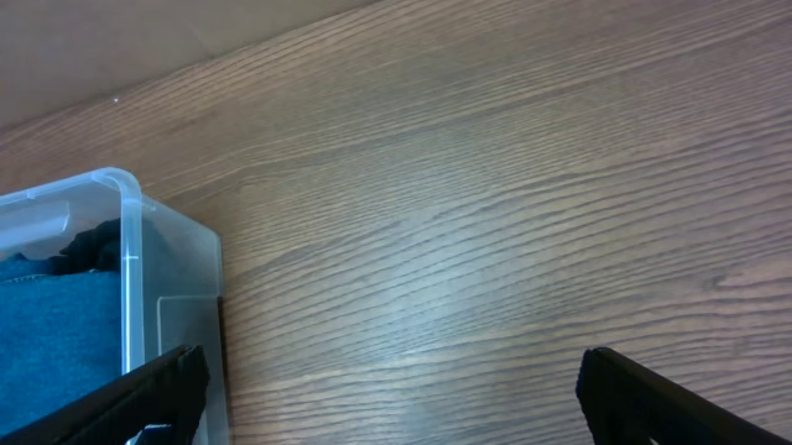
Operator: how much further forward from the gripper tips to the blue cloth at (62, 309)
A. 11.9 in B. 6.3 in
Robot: B
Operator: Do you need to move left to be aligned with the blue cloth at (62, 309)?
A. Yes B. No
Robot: A
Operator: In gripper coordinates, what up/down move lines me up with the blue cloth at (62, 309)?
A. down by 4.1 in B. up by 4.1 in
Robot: A
